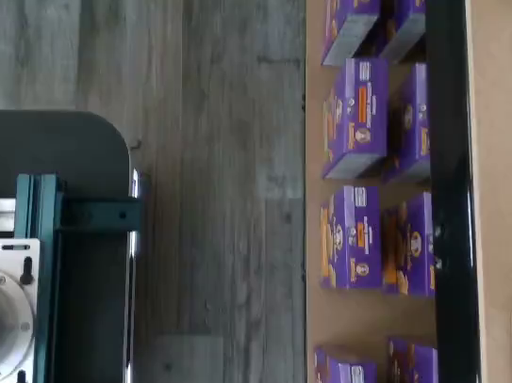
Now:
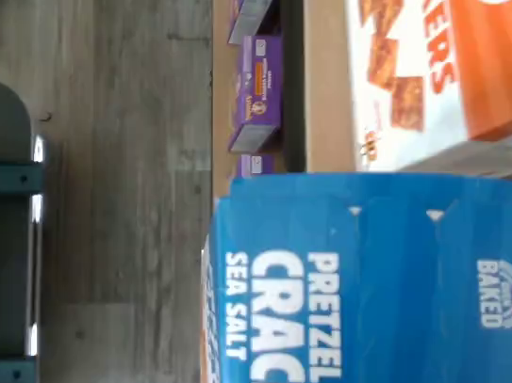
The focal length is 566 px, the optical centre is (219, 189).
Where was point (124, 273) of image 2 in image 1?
[213, 304]
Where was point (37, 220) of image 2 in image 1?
[133, 256]
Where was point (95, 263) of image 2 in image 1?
[184, 293]
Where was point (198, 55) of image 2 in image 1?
[289, 77]
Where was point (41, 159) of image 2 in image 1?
[137, 194]
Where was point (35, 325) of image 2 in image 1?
[129, 364]
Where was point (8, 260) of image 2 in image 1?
[106, 298]
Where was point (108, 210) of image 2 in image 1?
[197, 239]
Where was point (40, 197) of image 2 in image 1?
[137, 233]
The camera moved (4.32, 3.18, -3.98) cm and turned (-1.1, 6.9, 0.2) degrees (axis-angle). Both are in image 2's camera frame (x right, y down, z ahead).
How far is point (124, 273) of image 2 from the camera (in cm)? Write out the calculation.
Match in image 1: (213, 304)
Lens distortion: small
Corrected for the turn = (213, 304) rotated by (1.1, -6.9, -0.2) degrees = (145, 294)
Shift in x = 145 - 124 = 21 px
Pixels from centre = 145 - 219 = -74 px
Depth = (focal length · move right - pixels from centre · move ahead) / shift = (566 · 4.32 - (-74) · (-3.98)) / 21 = (2445.12 - 294.52) / 21 = 2150.6 / 21 = 102.4 cm
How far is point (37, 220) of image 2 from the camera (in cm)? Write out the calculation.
Match in image 1: (133, 256)
Lens distortion: small
Corrected for the turn = (133, 256) rotated by (1.1, -6.9, -0.2) degrees = (62, 247)
Shift in y = 247 - 220 = 27 px
Pixels from centre = 247 - 189 = 58 px
Depth = (focal length · move down - pixels from centre · move ahead) / shift = (566 · 3.18 - 58 · (-3.98)) / 27 = (1799.88 - (-230.84)) / 27 = 2030.72 / 27 = 75.2 cm
